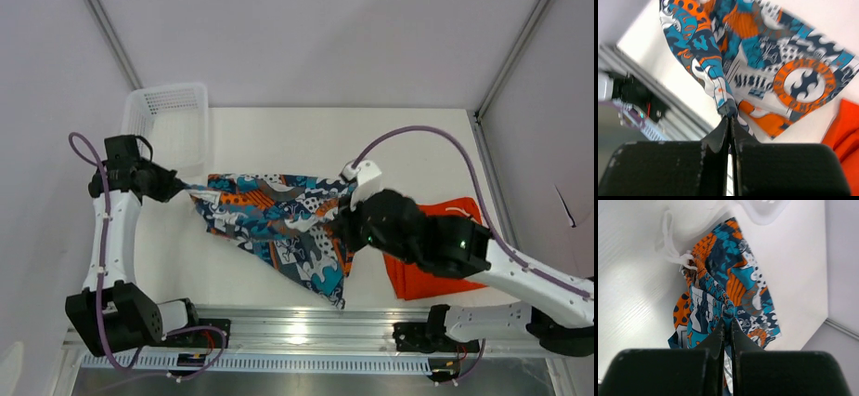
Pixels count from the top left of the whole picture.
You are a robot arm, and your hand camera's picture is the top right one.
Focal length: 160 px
Nearer to camera: pixel <650, 10>, or pixel <656, 138>?
Between pixel <650, 10> and pixel <656, 138>, the one that comes first in depth is pixel <656, 138>.
For this image, is the round orange emblem located at <806, 83> less than 1000 mm away from the camera? Reply YES or NO.
YES
How far does the camera sit from pixel <753, 12>? Roughly is fine.
By my estimate, pixel <753, 12> is 500 mm from the camera.
